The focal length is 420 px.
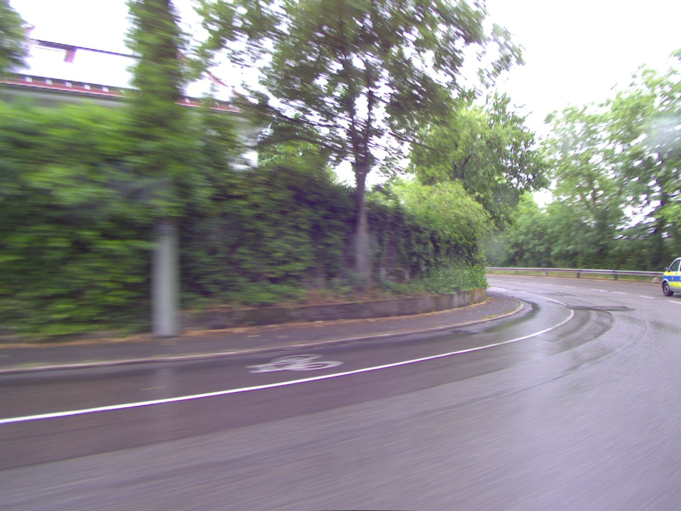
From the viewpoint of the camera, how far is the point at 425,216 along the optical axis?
45.6 feet

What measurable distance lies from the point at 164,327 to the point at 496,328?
7248 mm

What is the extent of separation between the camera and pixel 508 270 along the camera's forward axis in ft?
140

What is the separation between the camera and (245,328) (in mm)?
8554

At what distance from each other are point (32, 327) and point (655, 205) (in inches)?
1380

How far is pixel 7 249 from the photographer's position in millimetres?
7115

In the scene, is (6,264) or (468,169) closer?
(6,264)

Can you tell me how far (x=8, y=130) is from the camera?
269 inches

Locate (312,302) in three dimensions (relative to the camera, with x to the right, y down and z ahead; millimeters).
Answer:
(-647, 1068, 9961)

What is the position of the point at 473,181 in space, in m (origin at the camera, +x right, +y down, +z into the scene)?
(5.94, -3.16, 18.38)

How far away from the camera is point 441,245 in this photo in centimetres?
1555

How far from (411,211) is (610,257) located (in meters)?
30.0

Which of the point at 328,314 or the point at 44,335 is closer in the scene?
the point at 44,335

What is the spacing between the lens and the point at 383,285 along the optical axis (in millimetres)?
11839

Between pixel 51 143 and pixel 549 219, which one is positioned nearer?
pixel 51 143

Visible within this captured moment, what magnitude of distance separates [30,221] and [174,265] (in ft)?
7.72

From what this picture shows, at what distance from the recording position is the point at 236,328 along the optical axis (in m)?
8.66

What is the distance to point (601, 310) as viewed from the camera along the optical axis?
13603 millimetres

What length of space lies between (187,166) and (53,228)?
2328 mm

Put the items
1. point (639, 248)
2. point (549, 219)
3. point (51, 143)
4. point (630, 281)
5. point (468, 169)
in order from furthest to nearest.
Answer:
point (549, 219), point (639, 248), point (630, 281), point (468, 169), point (51, 143)

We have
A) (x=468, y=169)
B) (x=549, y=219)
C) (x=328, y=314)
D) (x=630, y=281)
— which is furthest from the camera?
(x=549, y=219)

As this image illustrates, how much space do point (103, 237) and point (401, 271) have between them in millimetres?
8426

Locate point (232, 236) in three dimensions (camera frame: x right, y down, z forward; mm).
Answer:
(-2410, -401, 9579)
